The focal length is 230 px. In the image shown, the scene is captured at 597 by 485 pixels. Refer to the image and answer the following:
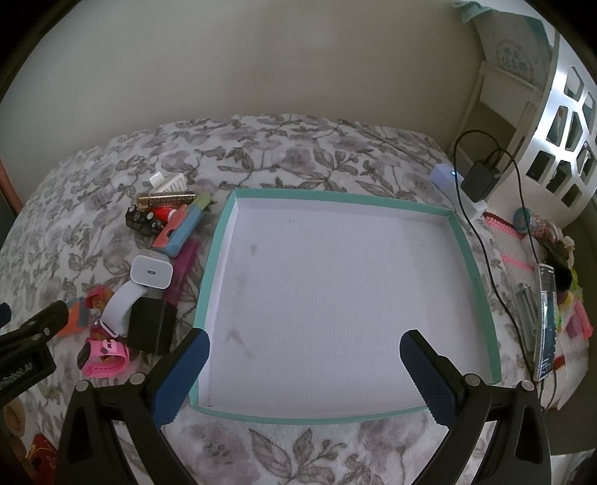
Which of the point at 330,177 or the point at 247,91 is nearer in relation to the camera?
the point at 330,177

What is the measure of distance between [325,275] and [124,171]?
435 mm

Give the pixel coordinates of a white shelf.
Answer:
[560, 123]

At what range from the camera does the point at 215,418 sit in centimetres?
15.4

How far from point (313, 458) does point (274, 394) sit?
0.227 ft

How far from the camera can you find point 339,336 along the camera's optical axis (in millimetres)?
201

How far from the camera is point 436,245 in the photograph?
0.265m

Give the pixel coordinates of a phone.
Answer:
(547, 321)

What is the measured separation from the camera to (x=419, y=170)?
0.360 metres

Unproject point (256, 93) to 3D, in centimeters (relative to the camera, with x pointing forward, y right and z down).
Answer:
(43.2, -11.0, -40.5)

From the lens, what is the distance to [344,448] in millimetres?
146

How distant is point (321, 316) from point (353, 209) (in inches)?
5.54

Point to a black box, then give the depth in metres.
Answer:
(153, 327), 0.167 metres

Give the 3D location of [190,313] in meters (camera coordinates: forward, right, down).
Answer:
(0.204, -0.111, 0.050)

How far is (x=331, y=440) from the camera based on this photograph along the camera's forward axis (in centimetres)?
15.0

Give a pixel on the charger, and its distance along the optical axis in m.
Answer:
(151, 271), 0.184 m

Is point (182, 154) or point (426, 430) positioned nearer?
point (426, 430)

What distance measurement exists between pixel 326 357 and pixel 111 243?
1.034ft

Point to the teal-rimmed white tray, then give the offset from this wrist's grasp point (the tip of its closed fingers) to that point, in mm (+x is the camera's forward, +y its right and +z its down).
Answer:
(470, 262), offset (100, 207, -37)

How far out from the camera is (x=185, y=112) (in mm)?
445

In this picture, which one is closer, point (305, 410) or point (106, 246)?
point (305, 410)

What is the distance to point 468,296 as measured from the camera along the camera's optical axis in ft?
0.737
